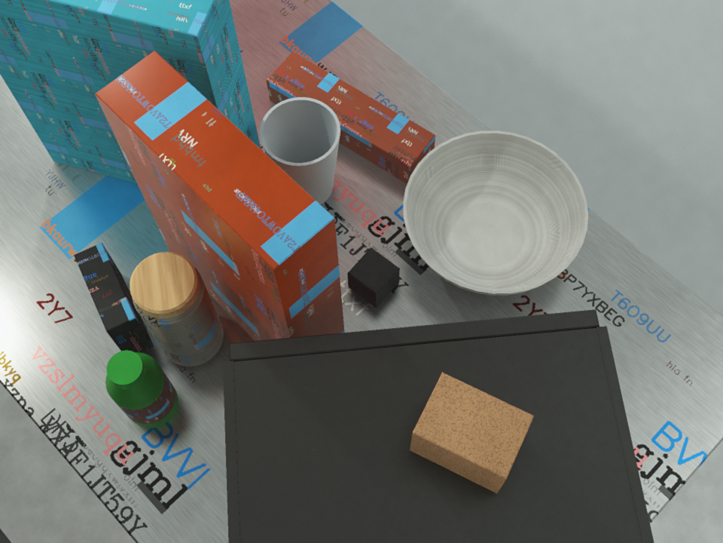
Need depth of the cube @ (373,277) from the camera. Answer in a sentence. Answer: The estimated depth of the cube @ (373,277) from the camera is 86.6 centimeters.
the depth at the box @ (355,116)? Answer in a sentence. Answer: The estimated depth of the box @ (355,116) from the camera is 93.9 centimeters.
What distance separates the cup @ (303,142) from the camera? Answer in a sentence. Answer: Along the camera's viewing axis, the cup @ (303,142) is 92.5 centimeters out.
